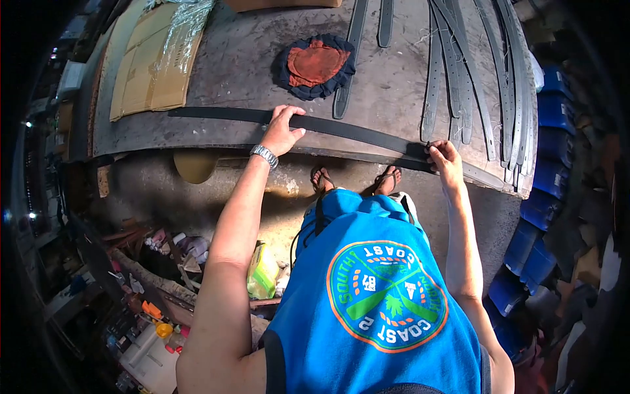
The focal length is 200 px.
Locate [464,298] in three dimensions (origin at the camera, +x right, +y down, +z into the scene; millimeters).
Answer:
(289, 182, 289)

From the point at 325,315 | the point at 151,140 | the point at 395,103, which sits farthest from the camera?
the point at 151,140

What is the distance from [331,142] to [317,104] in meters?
0.10

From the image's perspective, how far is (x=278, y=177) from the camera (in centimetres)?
133.7

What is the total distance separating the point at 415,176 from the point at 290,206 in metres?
0.89

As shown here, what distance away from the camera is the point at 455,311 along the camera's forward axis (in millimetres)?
207

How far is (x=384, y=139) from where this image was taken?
17.26 inches

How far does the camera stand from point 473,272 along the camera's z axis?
295 mm

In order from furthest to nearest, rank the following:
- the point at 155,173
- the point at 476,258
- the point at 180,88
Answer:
the point at 155,173
the point at 180,88
the point at 476,258

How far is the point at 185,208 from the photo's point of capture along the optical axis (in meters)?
1.60

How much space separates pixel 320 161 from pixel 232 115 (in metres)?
0.81

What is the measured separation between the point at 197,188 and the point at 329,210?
1.41 metres

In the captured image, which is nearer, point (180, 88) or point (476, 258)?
point (476, 258)

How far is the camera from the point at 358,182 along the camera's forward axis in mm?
1261

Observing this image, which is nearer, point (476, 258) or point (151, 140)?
point (476, 258)

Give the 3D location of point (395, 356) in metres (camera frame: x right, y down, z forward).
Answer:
(0.080, 0.158, 0.157)

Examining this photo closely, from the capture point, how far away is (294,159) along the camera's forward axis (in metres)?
1.26

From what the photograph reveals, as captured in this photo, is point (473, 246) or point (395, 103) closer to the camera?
point (473, 246)

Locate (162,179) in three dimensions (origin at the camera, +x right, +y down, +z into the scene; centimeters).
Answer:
(-153.2, -26.4, 153.2)

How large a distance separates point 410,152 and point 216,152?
0.74 meters

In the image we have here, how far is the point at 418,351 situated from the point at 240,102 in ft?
2.07

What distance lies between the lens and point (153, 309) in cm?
94.3

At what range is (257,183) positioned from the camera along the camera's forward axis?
36.4 cm
